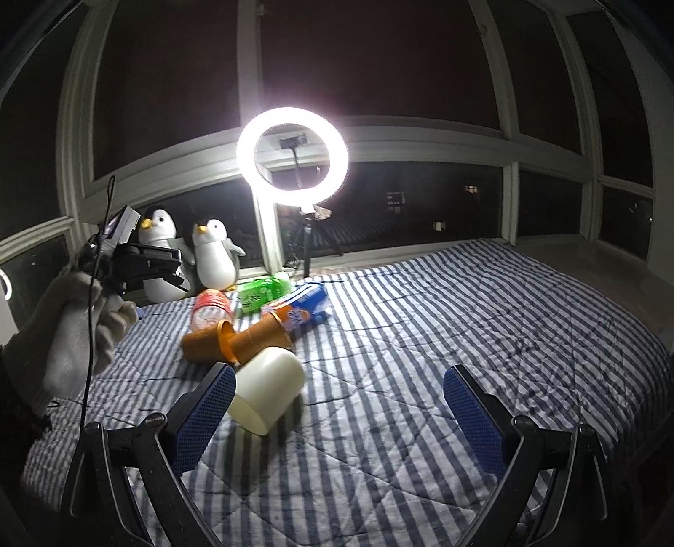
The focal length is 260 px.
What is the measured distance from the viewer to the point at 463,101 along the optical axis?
67.4cm

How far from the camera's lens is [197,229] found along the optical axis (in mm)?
647

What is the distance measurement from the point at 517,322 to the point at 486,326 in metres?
0.073

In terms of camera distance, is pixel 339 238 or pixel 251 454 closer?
pixel 251 454

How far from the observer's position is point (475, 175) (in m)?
0.811

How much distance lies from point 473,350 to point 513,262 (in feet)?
1.243

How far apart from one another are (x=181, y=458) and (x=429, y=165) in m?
0.941

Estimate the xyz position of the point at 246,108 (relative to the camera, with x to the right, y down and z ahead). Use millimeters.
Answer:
(-264, -531, 578)

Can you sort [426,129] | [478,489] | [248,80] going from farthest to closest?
[426,129]
[248,80]
[478,489]

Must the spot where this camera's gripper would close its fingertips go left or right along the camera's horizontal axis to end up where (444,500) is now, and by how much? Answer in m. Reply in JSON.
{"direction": "right", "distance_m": 0.102}

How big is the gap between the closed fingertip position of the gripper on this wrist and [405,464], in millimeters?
188

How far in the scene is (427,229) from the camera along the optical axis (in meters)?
0.881

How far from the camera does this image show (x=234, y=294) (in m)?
0.665

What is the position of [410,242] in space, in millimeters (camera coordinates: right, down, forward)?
(257, -176, 892)

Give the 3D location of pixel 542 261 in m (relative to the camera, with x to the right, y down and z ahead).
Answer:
(0.767, -0.117, 0.750)

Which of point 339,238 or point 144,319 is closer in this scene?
point 144,319

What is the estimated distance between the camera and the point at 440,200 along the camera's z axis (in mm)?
838

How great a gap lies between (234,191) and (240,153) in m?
0.205

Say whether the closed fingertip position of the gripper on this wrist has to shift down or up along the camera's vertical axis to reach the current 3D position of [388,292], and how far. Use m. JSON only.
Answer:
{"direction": "up", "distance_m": 0.037}

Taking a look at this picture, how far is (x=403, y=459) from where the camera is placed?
0.758 feet

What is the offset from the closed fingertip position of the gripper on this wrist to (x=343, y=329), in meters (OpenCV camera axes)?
(0.008, 0.032, 0.349)

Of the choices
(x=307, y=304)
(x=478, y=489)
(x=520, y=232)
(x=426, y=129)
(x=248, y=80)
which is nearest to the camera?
(x=478, y=489)

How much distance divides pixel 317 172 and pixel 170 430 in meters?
0.725

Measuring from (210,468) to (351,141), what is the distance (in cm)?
80.3

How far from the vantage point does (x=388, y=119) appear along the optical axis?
0.677 metres

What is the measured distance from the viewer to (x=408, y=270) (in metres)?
0.676
